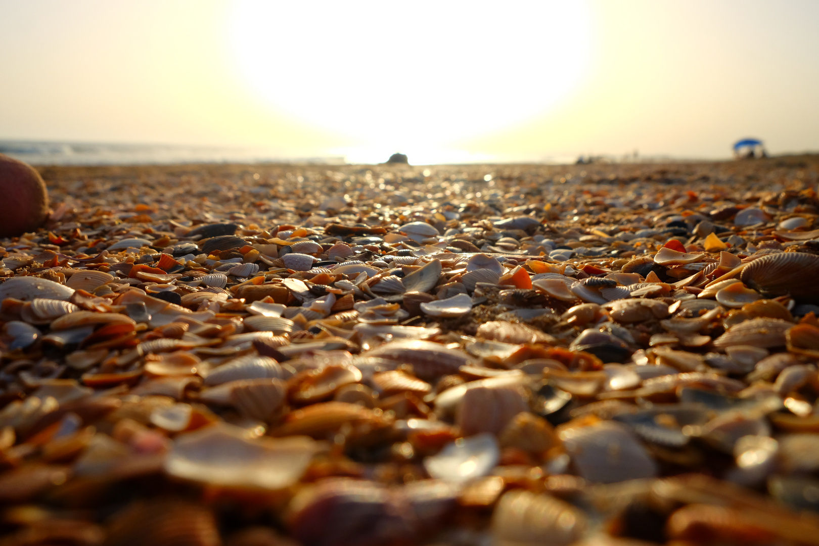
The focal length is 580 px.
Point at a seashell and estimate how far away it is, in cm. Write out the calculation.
Location: (239, 458)
Opposite edges: (167, 455), (310, 460)
Size in pixels = √((310 − 167)² + (460 − 455)²) = 143 px
Actual size ≈ 3.4 cm
Distance = focal length × actual size ÷ size in pixels = 580 × 3.4 ÷ 143 = 13.8 cm
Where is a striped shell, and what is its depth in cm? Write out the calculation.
Location: (244, 370)
Opposite edges: (205, 376), (278, 365)
Size in pixels = √((278 − 205)² + (376 − 365)²) = 74 px
Actual size ≈ 2.5 cm
Distance = focal length × actual size ÷ size in pixels = 580 × 2.5 ÷ 74 = 19.6 cm
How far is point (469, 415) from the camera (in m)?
0.164
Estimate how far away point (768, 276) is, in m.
0.257
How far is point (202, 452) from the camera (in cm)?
13.9
